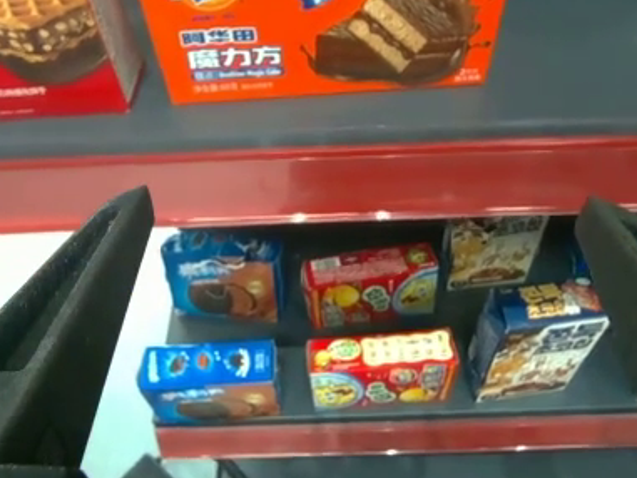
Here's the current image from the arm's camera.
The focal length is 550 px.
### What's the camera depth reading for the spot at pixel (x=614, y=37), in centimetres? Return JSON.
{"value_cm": 31.5}

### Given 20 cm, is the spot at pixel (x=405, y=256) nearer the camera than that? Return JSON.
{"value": false}

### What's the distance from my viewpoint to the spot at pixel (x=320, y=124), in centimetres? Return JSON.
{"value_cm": 26.9}

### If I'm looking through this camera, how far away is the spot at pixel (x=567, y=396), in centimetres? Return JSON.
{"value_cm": 56.6}

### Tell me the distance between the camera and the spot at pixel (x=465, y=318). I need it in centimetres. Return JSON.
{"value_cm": 63.3}

